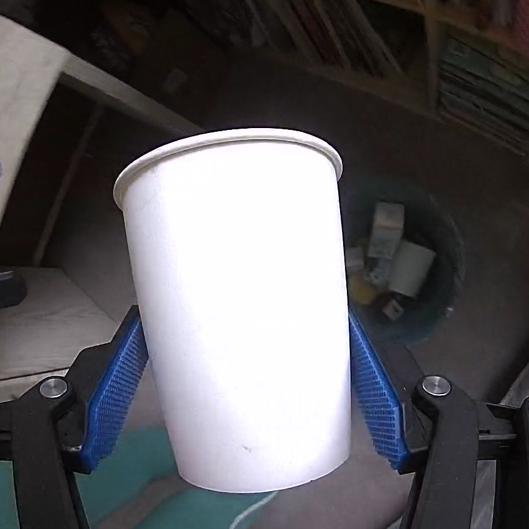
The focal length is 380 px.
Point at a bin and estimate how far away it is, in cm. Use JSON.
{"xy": [442, 237], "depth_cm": 50.9}
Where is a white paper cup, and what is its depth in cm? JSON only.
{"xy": [237, 285], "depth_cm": 8.5}
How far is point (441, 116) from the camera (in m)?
0.70
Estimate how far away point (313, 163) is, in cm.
9.8
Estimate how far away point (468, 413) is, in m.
0.06
